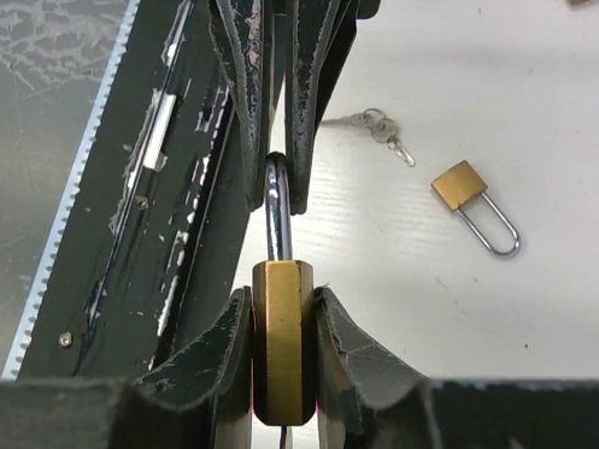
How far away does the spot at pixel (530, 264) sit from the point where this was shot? 31.8 centimetres
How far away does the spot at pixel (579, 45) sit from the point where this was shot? 35.6 centimetres
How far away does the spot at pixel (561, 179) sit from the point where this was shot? 33.0 centimetres
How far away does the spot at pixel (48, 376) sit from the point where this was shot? 35.6 centimetres
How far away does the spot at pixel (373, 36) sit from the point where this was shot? 39.2 centimetres
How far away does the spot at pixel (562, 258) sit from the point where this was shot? 31.5 centimetres
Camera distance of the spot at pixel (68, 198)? 40.3 centimetres
